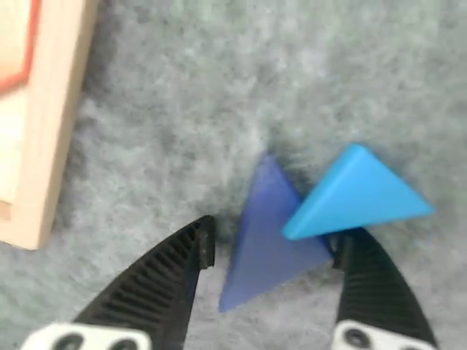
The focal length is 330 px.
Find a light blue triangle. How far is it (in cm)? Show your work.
Position in the image: (354, 192)
Opposite edges: (344, 150), (359, 227)
Apparent size = √((359 - 344)² + (227 - 150)²) = 78 px
True size ≈ 2.4 cm
Distance from the camera = focal length · true size / apparent size = 330 · 2.4 / 78 = 10.2 cm
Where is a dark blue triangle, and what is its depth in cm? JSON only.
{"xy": [256, 262], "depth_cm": 11.4}
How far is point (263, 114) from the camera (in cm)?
9.6
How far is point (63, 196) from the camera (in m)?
0.11
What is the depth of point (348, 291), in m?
0.09
